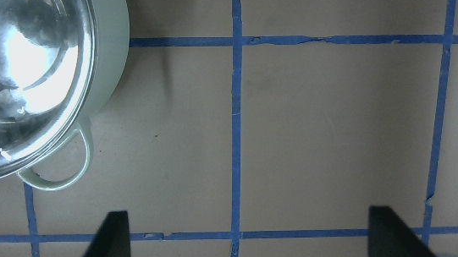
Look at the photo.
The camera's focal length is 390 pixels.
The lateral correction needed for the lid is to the left.
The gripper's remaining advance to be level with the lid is twenty-three centimetres.
